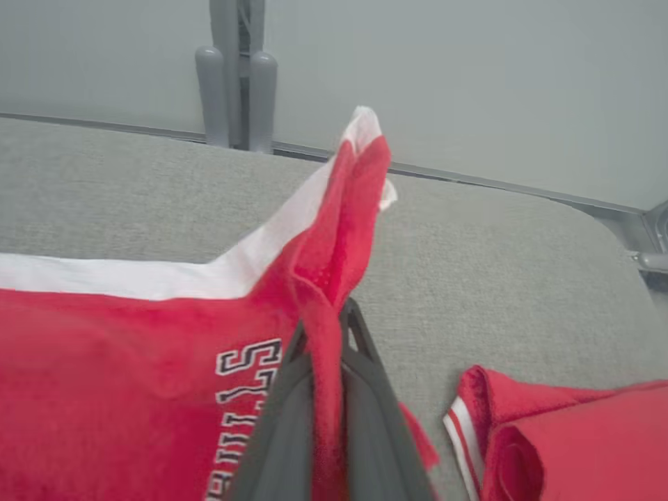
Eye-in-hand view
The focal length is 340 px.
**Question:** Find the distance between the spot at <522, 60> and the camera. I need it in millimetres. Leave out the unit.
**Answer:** 495

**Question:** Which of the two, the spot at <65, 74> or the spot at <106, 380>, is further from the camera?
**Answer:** spot at <65, 74>

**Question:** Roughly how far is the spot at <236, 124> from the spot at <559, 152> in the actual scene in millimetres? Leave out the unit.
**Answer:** 602

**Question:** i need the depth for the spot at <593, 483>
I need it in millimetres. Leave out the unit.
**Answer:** 166

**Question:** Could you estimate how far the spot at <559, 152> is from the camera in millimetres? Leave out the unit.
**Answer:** 663

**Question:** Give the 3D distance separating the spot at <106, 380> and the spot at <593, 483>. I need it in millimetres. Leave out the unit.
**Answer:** 233

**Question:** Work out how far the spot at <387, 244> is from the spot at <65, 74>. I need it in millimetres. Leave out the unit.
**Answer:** 573

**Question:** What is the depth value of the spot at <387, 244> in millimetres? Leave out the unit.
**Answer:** 246

